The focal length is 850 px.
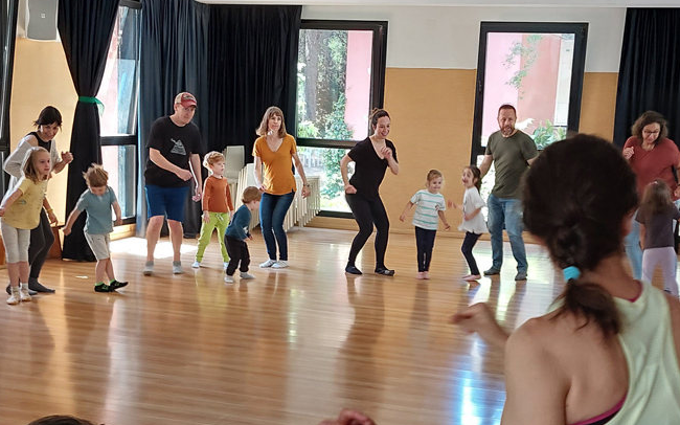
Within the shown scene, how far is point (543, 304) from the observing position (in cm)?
659

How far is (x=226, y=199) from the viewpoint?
7.49m

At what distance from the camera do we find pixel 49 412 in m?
3.88

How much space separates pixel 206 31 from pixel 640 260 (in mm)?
5993

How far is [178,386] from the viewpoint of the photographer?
4357 mm

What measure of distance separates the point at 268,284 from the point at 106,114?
3.10 meters

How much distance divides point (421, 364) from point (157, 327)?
1.76m

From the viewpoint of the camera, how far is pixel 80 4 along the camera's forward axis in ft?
25.9

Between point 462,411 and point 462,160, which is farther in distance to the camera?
point 462,160

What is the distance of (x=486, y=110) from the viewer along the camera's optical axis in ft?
32.5

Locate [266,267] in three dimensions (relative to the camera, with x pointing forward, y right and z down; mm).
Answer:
(7784, -661, 500)

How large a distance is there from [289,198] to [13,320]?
2.87m

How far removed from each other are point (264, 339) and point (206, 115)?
532 cm

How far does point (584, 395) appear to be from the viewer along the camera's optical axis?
3.32 feet

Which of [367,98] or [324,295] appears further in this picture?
[367,98]

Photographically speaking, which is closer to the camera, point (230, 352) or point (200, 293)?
point (230, 352)

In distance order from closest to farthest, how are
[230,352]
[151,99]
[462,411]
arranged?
[462,411]
[230,352]
[151,99]

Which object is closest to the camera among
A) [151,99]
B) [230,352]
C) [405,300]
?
[230,352]

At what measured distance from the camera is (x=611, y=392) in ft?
3.36

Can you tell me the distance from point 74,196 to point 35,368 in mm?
3617

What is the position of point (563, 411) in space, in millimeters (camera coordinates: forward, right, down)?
(1000, 268, 239)

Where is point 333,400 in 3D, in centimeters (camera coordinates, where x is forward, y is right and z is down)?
(421, -3, 93)

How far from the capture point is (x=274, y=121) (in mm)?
7628
